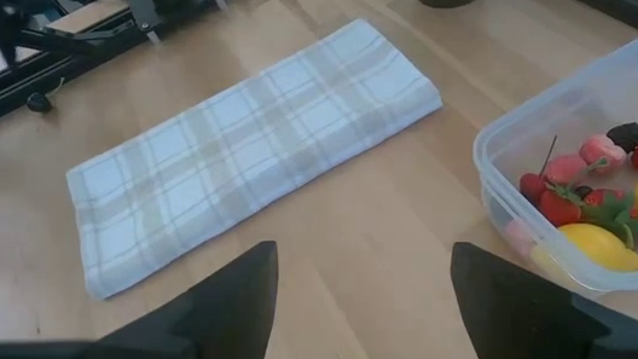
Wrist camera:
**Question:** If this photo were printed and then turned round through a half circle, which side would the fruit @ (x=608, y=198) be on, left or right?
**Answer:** left

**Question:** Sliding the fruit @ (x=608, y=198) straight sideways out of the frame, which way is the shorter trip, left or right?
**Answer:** right

